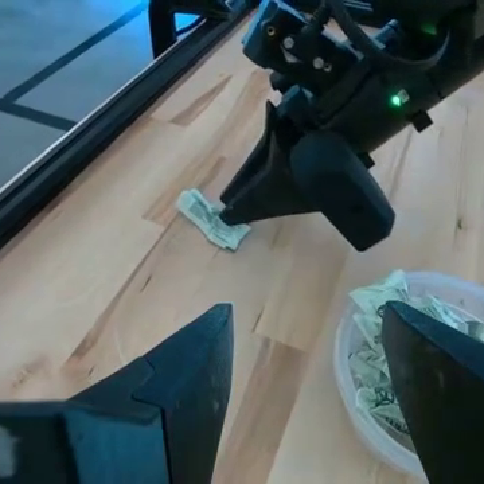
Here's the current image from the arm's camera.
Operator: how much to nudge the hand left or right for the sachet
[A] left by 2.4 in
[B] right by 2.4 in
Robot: [A] left by 2.4 in
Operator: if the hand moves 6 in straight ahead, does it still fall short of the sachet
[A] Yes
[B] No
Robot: [A] Yes
